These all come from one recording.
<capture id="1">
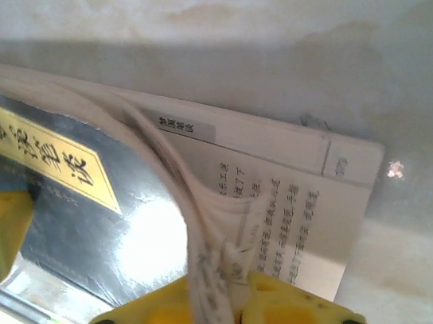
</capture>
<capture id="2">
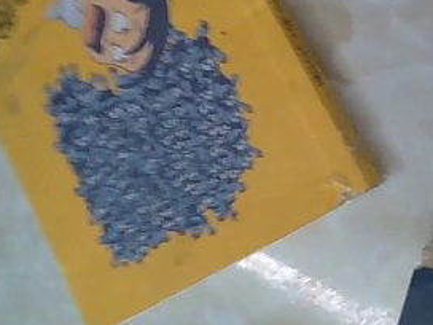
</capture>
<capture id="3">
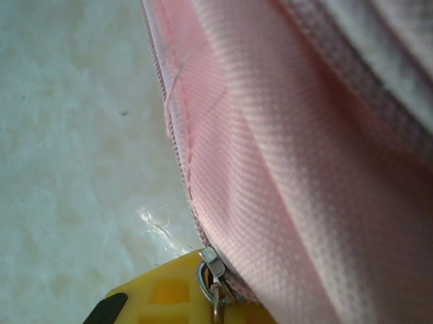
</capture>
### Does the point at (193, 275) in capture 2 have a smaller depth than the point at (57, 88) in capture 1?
no

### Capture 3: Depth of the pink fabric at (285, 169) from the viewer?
around 5.8cm

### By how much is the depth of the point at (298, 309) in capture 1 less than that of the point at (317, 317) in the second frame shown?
16.5cm

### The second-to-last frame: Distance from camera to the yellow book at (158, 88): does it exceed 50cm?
no

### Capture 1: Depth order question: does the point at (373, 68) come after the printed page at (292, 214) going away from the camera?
no

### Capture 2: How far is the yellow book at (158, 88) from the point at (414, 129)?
around 9.7cm

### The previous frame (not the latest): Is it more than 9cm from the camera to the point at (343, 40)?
yes

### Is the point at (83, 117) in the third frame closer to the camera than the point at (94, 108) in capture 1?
no

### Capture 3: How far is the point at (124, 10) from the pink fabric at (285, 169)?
around 17.4cm

